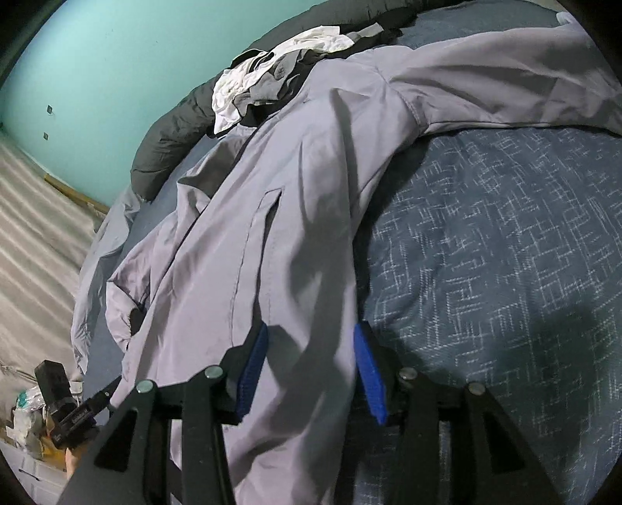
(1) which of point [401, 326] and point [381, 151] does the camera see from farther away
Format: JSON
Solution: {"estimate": "point [381, 151]"}
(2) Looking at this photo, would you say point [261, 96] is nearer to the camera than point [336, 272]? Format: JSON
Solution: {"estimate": false}
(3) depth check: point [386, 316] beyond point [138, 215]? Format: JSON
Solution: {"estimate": false}
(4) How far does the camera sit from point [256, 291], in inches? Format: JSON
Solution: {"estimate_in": 5.4}
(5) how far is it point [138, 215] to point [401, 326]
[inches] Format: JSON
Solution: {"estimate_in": 52.4}
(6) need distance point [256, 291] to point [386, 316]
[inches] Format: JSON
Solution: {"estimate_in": 3.0}
